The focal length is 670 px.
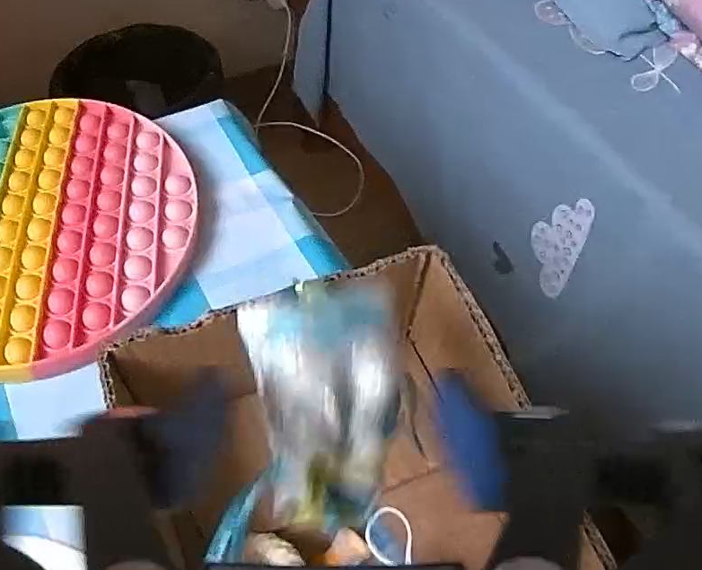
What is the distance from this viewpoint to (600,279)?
654 millimetres

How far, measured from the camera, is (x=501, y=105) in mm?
706

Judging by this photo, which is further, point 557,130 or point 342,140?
point 342,140

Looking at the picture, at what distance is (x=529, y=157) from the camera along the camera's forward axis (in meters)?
0.695

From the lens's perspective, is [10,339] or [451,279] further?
[10,339]

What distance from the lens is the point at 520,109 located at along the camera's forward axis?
68.2 centimetres

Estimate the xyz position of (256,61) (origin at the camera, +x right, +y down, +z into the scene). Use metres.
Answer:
(-0.179, -0.421, 1.209)

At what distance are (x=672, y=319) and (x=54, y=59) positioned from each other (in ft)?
3.265

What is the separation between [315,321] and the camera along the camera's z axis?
0.144 metres

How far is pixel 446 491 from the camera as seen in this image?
0.898ft

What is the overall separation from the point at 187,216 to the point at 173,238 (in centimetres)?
1.7

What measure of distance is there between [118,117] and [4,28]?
2.358ft

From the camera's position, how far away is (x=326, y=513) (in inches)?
5.39

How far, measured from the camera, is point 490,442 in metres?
0.096

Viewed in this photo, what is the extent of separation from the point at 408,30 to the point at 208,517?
0.702 meters

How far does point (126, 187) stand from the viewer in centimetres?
35.6

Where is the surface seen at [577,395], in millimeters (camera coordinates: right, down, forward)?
(262, 131, 739)

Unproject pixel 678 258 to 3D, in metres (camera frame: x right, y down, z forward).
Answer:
(0.298, -0.019, 0.558)

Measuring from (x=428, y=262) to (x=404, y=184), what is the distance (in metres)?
0.681

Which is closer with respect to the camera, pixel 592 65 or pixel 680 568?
pixel 680 568

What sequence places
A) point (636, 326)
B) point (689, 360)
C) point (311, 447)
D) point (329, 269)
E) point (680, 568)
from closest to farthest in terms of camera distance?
point (680, 568)
point (311, 447)
point (329, 269)
point (689, 360)
point (636, 326)

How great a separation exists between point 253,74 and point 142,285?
0.982m

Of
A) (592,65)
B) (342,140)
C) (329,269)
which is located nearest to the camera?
(329,269)
